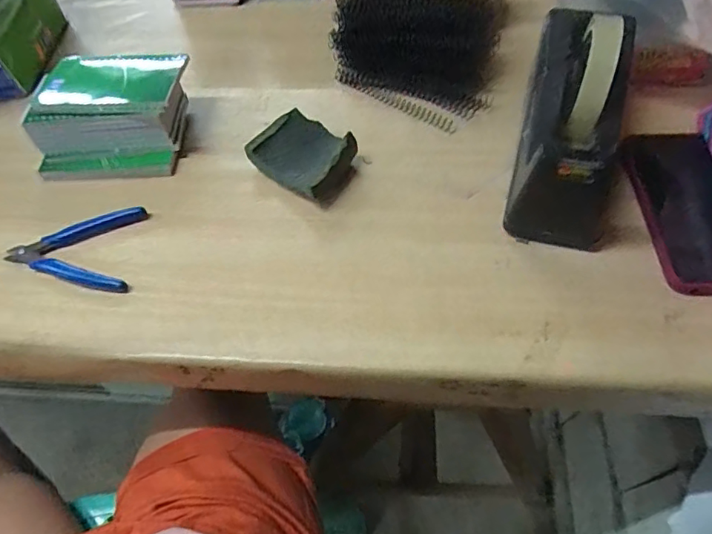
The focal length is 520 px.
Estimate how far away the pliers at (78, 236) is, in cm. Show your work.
Edge pixels: (4, 259), (149, 214)
True span parallel to the image plane ≈ 13.2 cm
Span in pixels = sqrt((149 - 4)^2 + (259 - 214)^2) = 152 px
Distance = focal length * true span / span in pixels = 520 * 13.2 / 152 = 45.2 cm
